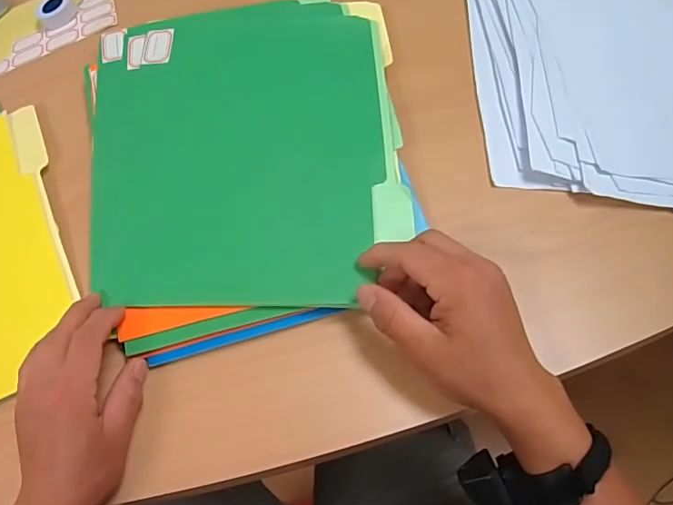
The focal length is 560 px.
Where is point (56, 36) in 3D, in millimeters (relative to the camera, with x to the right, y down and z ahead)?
(-321, -268, 571)

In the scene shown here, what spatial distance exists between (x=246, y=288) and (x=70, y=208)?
7.43 inches

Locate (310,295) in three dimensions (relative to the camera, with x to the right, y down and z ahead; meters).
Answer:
(-0.019, 0.031, 0.404)

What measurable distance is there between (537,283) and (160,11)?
479 millimetres

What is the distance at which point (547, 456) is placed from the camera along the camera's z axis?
0.33 m

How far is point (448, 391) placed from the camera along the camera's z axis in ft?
1.13

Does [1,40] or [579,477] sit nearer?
[579,477]

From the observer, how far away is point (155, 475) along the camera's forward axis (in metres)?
0.36

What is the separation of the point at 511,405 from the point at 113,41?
1.623 ft

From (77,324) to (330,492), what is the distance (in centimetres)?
37.3

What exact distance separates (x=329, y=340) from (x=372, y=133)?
17.3 cm

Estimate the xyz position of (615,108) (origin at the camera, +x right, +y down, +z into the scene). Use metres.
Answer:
(0.272, -0.140, 0.477)

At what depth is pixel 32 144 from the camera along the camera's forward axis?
478mm

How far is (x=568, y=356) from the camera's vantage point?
38.9 cm

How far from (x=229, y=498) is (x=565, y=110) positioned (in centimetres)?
56.6

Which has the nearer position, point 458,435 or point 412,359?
point 412,359

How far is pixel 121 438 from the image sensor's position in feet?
1.14

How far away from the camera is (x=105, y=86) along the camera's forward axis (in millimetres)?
487

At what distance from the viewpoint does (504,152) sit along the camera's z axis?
0.47 m

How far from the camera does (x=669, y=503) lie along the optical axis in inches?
38.47
